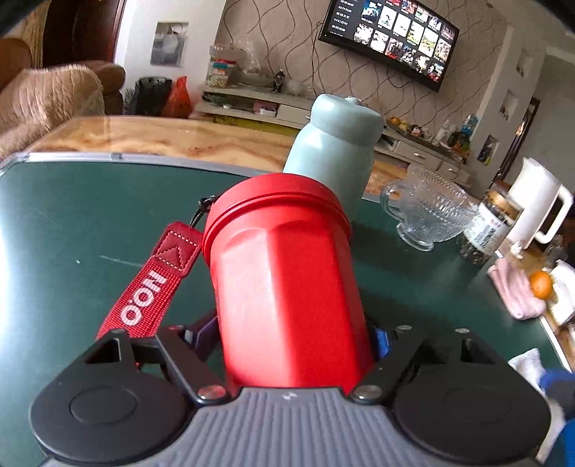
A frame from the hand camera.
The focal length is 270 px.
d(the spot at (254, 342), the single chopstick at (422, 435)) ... not in this picture
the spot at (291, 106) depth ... 156.5 centimeters
